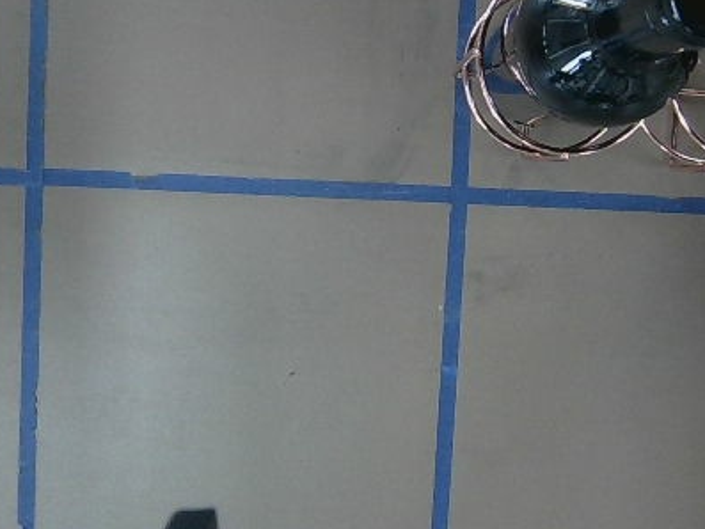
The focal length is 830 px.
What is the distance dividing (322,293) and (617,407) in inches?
7.42

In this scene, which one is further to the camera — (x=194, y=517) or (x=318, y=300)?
(x=318, y=300)

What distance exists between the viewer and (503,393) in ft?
1.613

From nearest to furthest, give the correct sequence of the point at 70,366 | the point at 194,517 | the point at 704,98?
the point at 194,517, the point at 704,98, the point at 70,366

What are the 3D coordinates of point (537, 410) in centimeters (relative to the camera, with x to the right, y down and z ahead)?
(11.0, 8.7, 49.2)

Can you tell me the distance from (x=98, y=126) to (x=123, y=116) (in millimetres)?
16

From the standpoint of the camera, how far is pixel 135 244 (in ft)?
1.604

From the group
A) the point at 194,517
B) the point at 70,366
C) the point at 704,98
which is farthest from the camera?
the point at 70,366

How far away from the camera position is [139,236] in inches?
19.22

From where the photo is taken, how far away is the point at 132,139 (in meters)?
0.481

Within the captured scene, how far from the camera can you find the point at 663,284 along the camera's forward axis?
1.577ft

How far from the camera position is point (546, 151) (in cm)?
44.8

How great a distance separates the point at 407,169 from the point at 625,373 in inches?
7.01

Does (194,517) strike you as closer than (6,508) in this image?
Yes

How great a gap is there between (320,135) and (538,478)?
0.793ft

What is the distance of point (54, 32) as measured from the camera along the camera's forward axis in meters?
0.476

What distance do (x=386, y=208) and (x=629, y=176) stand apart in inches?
5.67

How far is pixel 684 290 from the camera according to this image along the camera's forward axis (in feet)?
1.576

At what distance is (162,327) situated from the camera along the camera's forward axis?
1.621 ft

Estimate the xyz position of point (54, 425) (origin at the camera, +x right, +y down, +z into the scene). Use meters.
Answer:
(-0.175, 0.094, 0.504)

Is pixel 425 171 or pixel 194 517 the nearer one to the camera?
pixel 194 517

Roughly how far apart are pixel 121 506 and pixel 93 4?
294 mm

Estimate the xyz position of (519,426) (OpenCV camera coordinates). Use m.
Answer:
(0.100, 0.097, 0.494)
